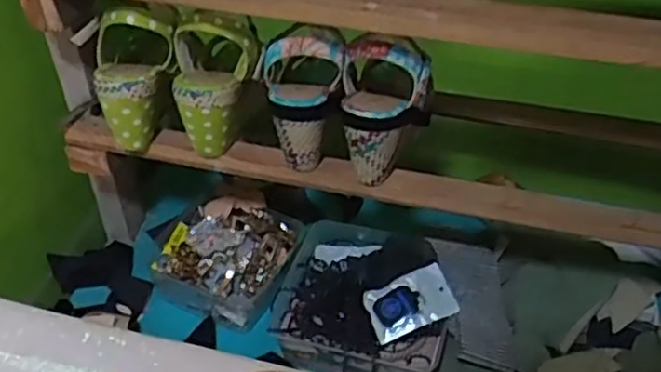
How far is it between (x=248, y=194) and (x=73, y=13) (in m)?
0.34

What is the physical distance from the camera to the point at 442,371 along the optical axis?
0.77 metres

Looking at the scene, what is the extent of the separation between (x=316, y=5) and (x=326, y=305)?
371 millimetres

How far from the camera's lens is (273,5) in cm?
57.1

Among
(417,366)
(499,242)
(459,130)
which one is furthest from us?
(459,130)

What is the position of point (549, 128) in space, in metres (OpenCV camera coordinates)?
(0.252, -0.066, 0.778)

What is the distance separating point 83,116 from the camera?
760 millimetres

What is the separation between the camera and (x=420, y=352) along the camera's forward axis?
0.77 m

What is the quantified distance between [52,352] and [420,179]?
0.40m

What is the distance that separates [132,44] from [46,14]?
0.14m

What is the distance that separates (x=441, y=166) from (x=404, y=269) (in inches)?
10.88

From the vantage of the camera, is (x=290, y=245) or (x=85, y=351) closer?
(x=85, y=351)

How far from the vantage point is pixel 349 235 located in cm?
88.7

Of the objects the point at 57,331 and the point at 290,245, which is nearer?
the point at 57,331

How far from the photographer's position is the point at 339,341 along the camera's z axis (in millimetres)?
747

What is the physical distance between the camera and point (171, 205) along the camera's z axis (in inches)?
38.60

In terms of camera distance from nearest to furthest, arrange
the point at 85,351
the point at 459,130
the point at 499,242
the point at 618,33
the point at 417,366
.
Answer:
the point at 618,33
the point at 85,351
the point at 417,366
the point at 499,242
the point at 459,130

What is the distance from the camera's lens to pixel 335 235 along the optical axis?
0.89 m

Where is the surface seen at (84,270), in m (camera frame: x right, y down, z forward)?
(-0.322, 0.110, 0.887)

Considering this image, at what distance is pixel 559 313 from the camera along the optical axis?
81.7 cm

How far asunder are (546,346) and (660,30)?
1.380 ft

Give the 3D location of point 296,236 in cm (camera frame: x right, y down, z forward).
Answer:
(-4.4, 6.5, 87.3)

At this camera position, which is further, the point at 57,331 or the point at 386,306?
the point at 386,306
